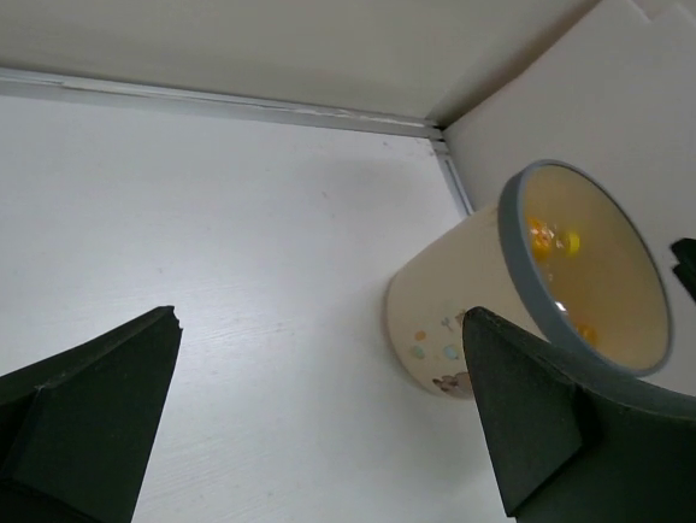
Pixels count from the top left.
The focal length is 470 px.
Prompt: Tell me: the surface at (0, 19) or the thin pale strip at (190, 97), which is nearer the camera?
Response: The surface at (0, 19) is nearer.

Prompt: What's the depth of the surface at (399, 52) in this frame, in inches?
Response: That's 27.3 in.

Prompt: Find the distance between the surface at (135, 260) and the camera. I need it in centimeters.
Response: The depth is 48.4 cm.

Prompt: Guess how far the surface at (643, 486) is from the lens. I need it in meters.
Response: Its depth is about 0.064 m.

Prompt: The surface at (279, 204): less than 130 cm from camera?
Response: Yes.

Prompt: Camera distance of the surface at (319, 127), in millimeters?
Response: Roughly 715 mm.

